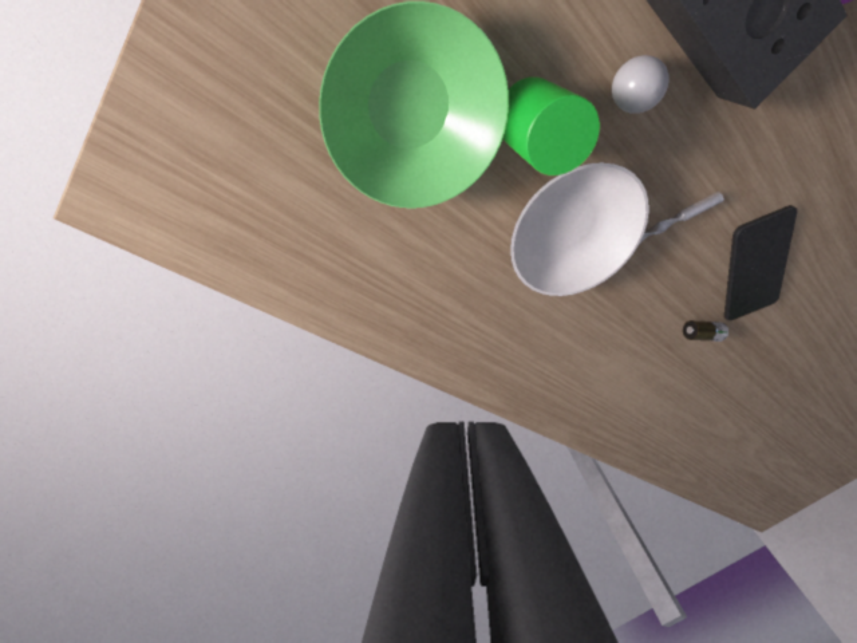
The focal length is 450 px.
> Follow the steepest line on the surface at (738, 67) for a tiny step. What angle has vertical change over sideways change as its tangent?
roughly 1 degree
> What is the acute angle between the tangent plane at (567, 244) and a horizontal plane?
roughly 0 degrees
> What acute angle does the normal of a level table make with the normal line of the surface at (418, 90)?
roughly 0 degrees
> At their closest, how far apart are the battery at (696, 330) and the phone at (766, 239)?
roughly 7 millimetres
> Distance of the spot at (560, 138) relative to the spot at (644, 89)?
roughly 90 millimetres
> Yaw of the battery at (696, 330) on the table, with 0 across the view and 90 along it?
roughly 12 degrees
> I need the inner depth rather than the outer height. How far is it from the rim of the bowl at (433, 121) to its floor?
roughly 35 millimetres
